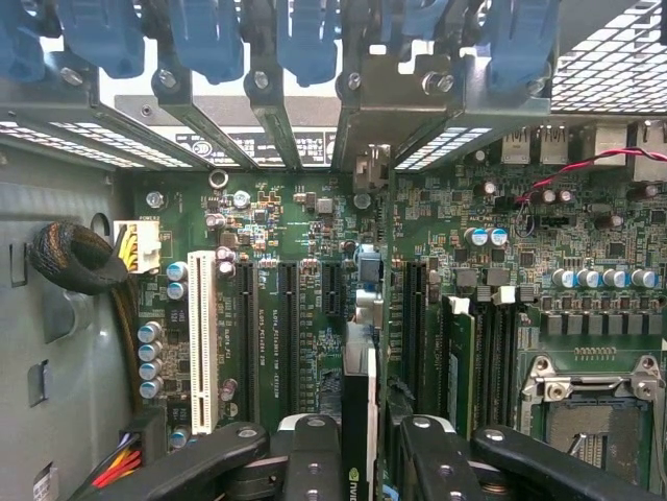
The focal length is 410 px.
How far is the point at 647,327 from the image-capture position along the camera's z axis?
8.09 inches

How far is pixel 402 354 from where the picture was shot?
0.205 m

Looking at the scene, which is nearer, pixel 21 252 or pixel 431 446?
pixel 431 446

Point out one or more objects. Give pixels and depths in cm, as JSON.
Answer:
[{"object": "green motherboard", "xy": [314, 271], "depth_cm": 20.2}, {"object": "memory stick", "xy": [461, 356], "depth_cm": 18.8}, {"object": "gpu", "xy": [356, 419], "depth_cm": 12.8}]

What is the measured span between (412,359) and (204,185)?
5.20 inches

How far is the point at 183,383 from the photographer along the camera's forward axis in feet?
0.669

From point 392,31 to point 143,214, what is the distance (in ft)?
0.509

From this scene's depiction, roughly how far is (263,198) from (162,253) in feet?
0.183

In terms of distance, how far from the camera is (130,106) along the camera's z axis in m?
0.099

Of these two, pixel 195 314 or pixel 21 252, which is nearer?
pixel 21 252

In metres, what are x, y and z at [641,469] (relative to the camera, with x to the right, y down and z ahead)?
(0.162, 0.112, 0.213)

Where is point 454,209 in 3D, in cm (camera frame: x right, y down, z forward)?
(6.0, -2.3, 20.2)

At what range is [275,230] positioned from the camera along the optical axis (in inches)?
7.89

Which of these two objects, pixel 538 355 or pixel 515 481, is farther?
pixel 538 355

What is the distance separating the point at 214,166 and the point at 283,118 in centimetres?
9.6

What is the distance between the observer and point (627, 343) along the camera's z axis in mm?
209

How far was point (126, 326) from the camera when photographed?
19.6 centimetres

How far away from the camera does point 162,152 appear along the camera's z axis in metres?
0.149
